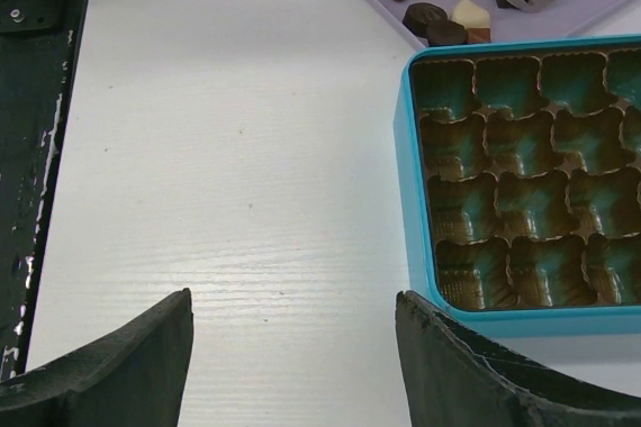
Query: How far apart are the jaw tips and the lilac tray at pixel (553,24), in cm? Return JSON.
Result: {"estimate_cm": 37.5}
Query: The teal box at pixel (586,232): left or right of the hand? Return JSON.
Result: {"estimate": "right"}
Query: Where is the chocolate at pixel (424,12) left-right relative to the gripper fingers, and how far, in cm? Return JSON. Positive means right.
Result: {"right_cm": 10.2}
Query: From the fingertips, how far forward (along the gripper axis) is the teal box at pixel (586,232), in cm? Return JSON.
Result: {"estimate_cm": 10.3}
